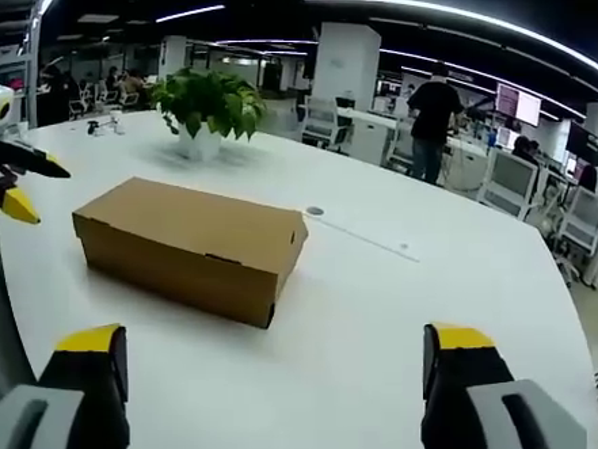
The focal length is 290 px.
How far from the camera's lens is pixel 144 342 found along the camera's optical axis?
265 millimetres

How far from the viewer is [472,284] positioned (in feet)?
1.532

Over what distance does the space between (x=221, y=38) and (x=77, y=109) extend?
340.7cm

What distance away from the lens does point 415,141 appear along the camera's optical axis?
8.814 feet

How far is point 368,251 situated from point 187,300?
0.332m

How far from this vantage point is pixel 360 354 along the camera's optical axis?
310mm

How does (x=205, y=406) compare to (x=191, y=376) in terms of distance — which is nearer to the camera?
(x=205, y=406)

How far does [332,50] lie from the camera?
4934 mm

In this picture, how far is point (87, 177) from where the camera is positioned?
24.19 inches

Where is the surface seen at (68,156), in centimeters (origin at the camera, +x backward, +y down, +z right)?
(-73.1, -22.3, -79.4)

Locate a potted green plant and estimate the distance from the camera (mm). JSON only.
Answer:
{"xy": [204, 107], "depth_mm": 730}

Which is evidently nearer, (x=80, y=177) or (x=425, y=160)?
(x=80, y=177)

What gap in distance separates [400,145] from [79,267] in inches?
129.81

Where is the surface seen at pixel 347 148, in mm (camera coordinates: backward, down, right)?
(-3431, -934, 617)

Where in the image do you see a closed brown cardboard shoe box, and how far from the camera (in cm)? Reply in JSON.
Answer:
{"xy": [190, 244], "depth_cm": 30.2}

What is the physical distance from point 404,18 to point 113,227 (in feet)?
17.903

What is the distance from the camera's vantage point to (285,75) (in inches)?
211.36

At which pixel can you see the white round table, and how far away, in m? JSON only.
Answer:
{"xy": [407, 331], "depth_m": 0.352}

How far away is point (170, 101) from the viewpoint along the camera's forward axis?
712mm
